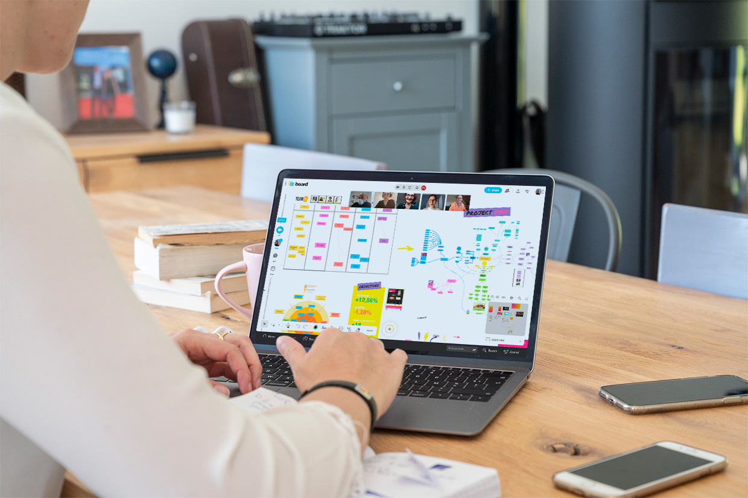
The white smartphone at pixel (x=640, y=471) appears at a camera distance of 1.103 metres.
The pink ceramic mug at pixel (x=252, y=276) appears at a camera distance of 1.480 metres.
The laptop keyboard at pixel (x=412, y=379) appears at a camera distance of 1.293 metres.
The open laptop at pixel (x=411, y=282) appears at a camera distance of 1.364 metres.
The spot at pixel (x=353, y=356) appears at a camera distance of 1.176 metres.
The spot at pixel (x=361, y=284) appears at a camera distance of 1.377 metres.
